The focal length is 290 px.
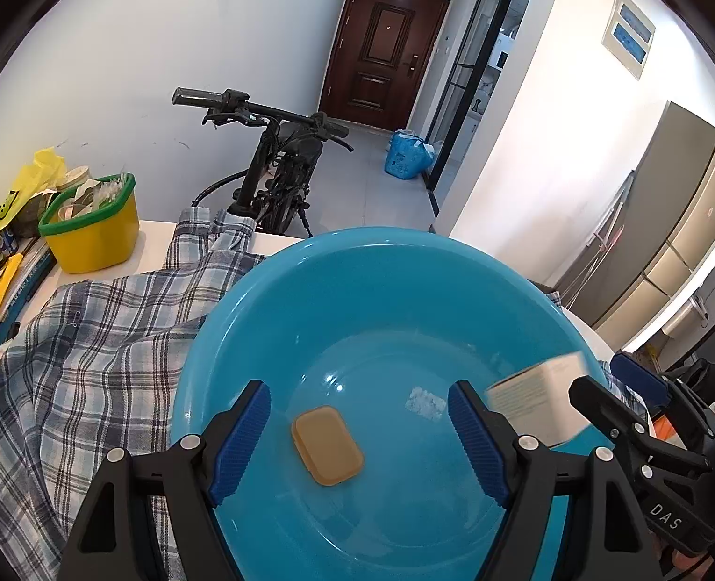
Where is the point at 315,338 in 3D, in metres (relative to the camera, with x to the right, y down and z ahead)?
(-0.035, 0.040, 0.237)

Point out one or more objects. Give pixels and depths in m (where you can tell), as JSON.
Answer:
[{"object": "plaid shirt", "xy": [103, 342]}, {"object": "bicycle", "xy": [276, 179], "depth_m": 1.015}, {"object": "blue basin", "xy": [360, 240], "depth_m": 0.240}, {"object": "flat orange soap-like block", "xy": [327, 445], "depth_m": 0.187}]

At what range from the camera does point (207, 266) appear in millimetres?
276

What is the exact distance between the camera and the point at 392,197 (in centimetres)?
214.1

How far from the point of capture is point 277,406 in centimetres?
20.0

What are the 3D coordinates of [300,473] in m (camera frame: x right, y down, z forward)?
(-0.043, 0.135, 0.179)

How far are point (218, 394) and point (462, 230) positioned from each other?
1603 mm

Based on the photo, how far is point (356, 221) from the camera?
1.799 m

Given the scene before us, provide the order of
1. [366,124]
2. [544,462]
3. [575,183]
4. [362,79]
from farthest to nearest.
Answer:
[366,124], [362,79], [575,183], [544,462]

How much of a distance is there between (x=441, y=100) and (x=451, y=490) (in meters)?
3.062

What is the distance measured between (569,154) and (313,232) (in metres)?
1.516

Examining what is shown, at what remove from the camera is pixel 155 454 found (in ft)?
0.188

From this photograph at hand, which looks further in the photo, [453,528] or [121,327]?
[121,327]

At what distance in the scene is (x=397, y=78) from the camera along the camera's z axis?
9.701ft

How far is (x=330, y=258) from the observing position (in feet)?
0.729

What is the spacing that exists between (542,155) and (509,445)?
156.5cm

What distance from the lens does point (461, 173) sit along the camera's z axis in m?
1.493

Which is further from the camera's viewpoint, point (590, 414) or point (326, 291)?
point (326, 291)
